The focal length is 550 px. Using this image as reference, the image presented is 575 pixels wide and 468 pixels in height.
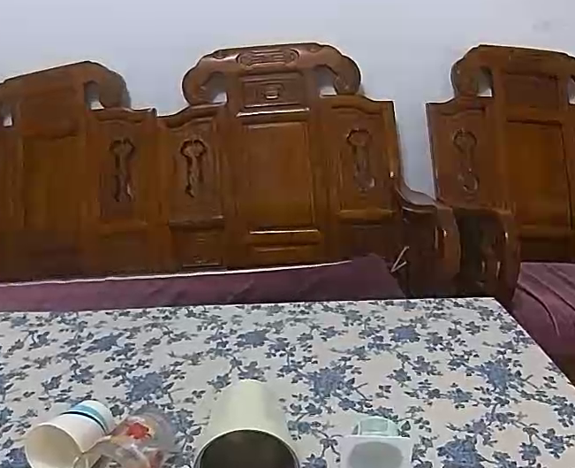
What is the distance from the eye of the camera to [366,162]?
1572 mm

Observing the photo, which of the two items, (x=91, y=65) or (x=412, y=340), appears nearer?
(x=412, y=340)

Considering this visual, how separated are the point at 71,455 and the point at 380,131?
4.332ft

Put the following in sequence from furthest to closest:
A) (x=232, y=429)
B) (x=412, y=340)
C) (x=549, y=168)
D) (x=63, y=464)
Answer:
(x=549, y=168), (x=412, y=340), (x=63, y=464), (x=232, y=429)

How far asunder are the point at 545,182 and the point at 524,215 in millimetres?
129

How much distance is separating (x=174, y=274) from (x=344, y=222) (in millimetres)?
509

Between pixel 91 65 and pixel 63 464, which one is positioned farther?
pixel 91 65

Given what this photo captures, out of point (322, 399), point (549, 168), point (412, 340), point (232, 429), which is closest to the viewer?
point (232, 429)

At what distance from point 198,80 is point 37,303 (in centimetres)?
80.1

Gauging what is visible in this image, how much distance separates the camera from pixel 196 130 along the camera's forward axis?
1.591m

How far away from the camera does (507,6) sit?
1.543 m

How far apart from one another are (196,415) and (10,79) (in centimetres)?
148.6

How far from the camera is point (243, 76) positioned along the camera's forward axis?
1582mm

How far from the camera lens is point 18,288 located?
149.3cm

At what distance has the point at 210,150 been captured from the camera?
1.588m

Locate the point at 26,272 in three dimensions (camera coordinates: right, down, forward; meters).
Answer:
(-0.825, 0.107, 1.592)

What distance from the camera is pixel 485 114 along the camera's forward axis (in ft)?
5.124

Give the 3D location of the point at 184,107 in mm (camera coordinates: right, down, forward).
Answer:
(-303, -393, 1625)

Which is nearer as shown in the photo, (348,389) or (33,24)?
(348,389)

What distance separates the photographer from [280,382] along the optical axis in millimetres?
661

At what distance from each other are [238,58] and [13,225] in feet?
2.903

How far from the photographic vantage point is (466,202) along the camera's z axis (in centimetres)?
156.9

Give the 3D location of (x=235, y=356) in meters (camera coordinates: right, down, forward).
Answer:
(-0.071, 0.170, 0.741)
